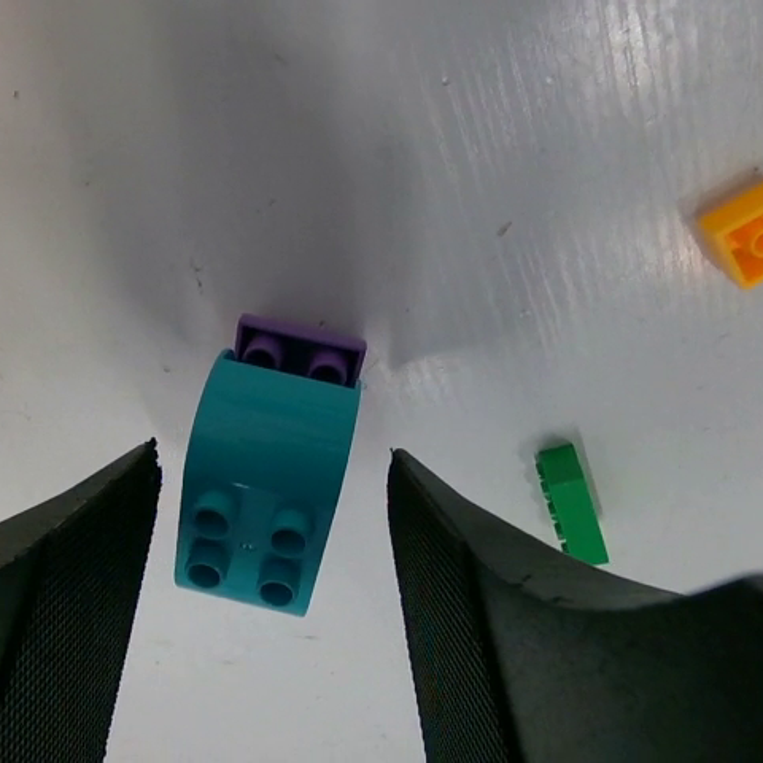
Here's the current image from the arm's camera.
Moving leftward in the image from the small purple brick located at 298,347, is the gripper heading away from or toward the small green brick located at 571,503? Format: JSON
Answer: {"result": "away from"}
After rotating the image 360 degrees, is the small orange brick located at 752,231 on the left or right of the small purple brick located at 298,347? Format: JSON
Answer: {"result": "right"}
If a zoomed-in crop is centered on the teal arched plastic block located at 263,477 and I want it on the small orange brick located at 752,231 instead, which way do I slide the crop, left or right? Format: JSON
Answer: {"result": "right"}
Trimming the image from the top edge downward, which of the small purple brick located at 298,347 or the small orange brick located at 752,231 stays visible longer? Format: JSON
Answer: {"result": "the small purple brick"}
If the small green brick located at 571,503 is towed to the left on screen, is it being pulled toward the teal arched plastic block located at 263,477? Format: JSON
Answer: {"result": "yes"}
